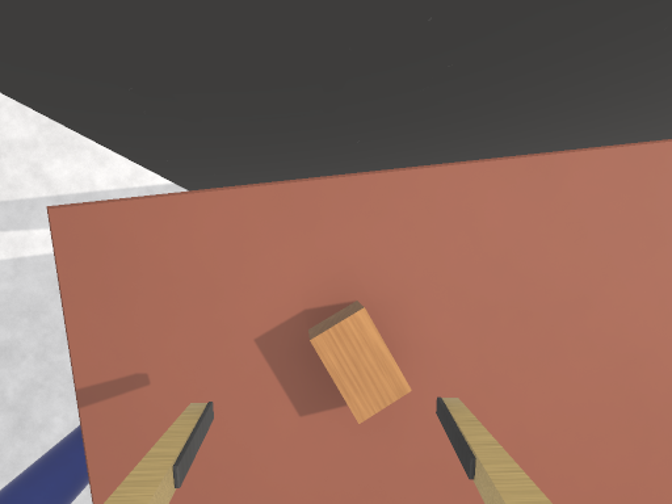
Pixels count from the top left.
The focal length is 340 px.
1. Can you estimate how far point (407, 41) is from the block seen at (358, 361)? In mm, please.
176 mm or so.
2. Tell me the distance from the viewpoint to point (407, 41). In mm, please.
Around 183 mm.
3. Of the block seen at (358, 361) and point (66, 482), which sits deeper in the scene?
Point (66, 482), I'd say.
